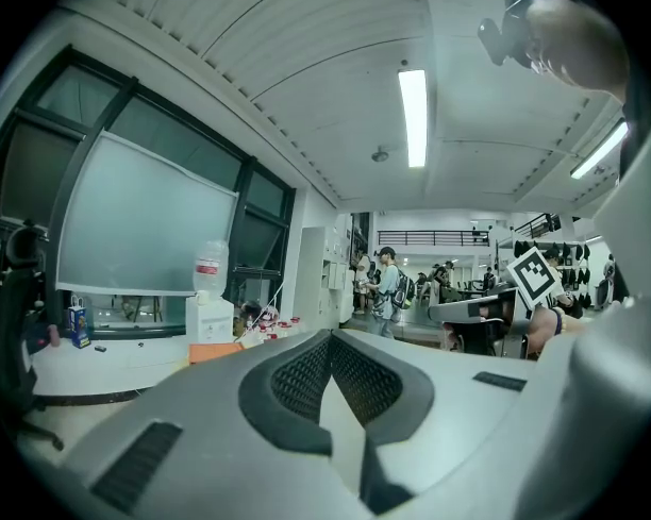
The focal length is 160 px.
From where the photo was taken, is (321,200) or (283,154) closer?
(283,154)

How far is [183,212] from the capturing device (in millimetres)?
1198

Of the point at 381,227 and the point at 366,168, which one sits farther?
the point at 381,227

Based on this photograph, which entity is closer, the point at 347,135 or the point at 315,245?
the point at 347,135

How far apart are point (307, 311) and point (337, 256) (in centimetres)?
97.7

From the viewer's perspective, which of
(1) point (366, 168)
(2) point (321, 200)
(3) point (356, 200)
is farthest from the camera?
(3) point (356, 200)

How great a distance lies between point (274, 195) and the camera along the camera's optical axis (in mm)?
2421

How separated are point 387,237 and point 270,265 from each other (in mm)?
5293

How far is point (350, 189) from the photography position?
3.000m

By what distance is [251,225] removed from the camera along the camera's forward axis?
78.61 inches

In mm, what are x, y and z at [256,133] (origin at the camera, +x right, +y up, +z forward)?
(-783, 1444, 1454)

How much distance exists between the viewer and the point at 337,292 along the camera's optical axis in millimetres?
2659

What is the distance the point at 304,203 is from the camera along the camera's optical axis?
8.099 feet

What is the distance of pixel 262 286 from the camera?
2.556 meters

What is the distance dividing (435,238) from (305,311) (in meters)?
6.106

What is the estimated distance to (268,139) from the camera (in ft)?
5.199

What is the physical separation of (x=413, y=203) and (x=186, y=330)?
3777mm

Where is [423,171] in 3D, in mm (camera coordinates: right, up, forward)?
(1541, 1369, 2085)

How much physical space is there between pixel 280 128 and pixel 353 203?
7.106 feet

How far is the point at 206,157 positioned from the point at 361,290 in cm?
351.3

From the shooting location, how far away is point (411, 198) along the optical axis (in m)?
2.863

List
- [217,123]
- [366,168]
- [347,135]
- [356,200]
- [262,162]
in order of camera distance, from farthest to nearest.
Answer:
[356,200] → [366,168] → [262,162] → [347,135] → [217,123]

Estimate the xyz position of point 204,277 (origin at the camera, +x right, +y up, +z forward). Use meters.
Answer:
(-0.888, -0.132, 1.020)
